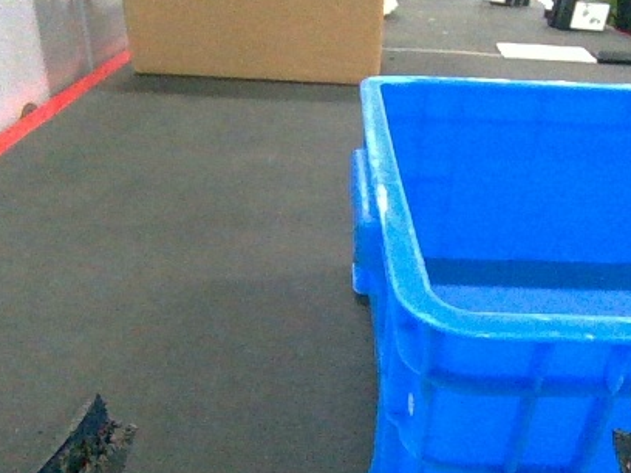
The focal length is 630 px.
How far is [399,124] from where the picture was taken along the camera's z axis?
20.66 inches

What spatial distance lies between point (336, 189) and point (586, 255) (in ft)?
1.002

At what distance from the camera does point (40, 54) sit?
3.473 ft

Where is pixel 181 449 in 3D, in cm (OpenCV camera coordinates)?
(-8.5, 13.5, 38.9)

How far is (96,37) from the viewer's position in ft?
4.251

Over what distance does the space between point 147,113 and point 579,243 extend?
696 mm

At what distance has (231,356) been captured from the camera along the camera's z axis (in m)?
0.472

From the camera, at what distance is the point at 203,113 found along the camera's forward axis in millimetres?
1014

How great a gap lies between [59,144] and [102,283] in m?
0.393

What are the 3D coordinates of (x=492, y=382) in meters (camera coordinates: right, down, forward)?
(0.069, 0.057, 0.241)

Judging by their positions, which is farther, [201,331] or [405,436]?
[201,331]

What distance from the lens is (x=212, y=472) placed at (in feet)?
1.227

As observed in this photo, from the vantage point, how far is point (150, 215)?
69.4 cm

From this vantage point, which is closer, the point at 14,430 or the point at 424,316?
the point at 424,316

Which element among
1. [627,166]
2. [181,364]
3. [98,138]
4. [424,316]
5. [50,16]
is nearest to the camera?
[424,316]

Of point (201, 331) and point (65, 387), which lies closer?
point (65, 387)

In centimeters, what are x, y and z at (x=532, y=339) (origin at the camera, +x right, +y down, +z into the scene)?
(7.8, 3.7, 22.1)

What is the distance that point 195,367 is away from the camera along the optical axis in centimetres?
46.0

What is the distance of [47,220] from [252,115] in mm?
421

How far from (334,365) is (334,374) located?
0.011 m

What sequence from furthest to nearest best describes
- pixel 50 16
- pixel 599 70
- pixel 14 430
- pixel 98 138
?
1. pixel 599 70
2. pixel 50 16
3. pixel 98 138
4. pixel 14 430

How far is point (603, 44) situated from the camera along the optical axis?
1.719 metres

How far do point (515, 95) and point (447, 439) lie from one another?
1.117 ft
